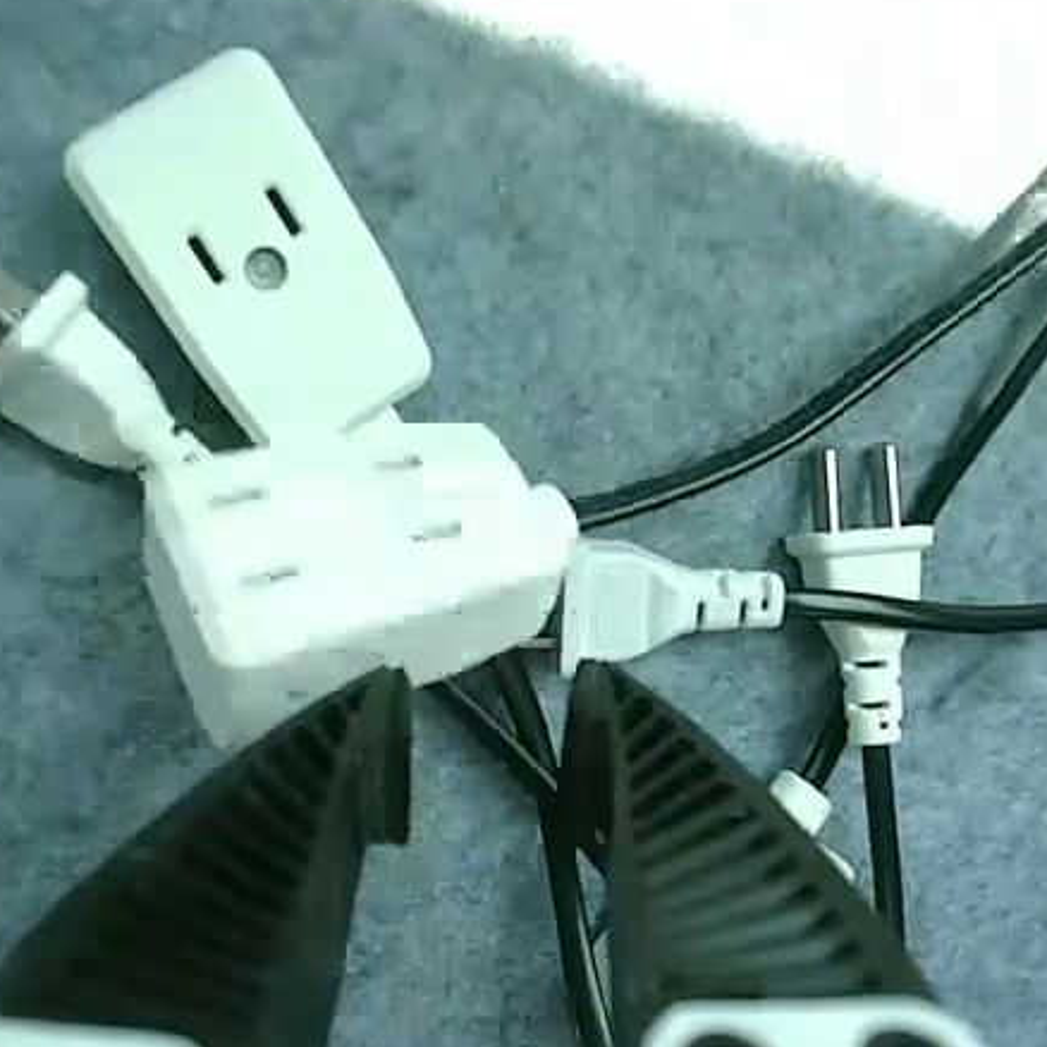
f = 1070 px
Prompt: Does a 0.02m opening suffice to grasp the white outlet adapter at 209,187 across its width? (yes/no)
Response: no

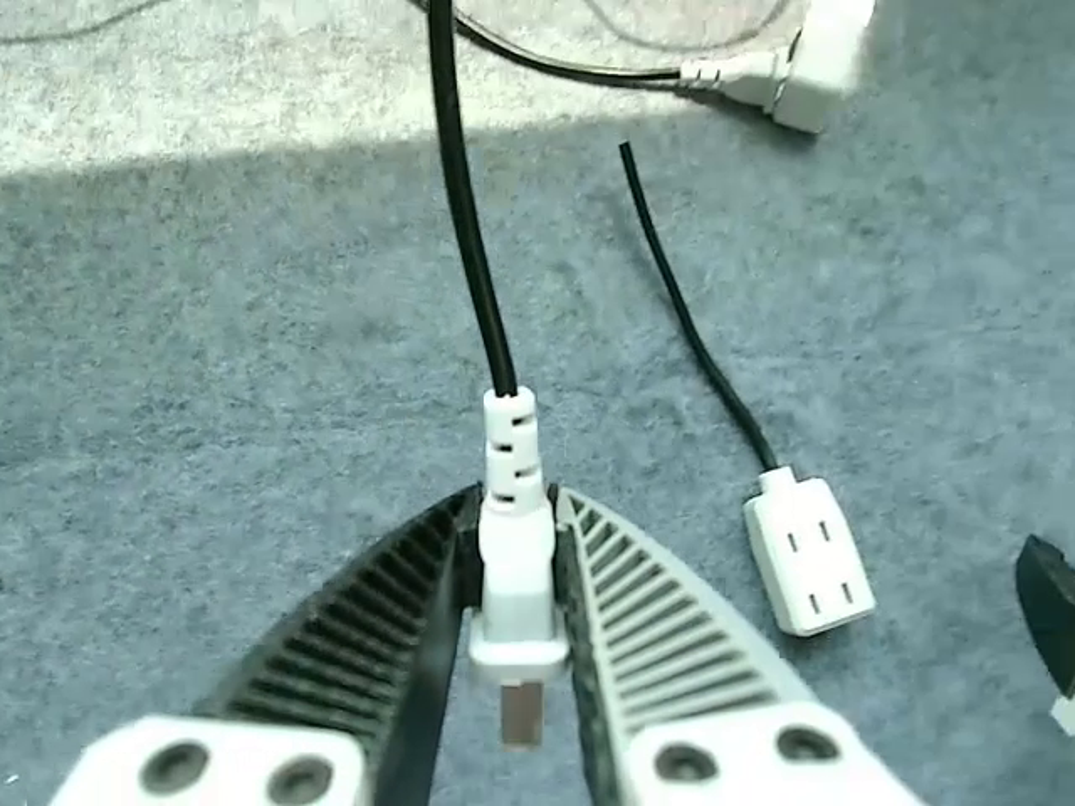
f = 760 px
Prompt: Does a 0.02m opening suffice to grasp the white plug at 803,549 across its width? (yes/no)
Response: no

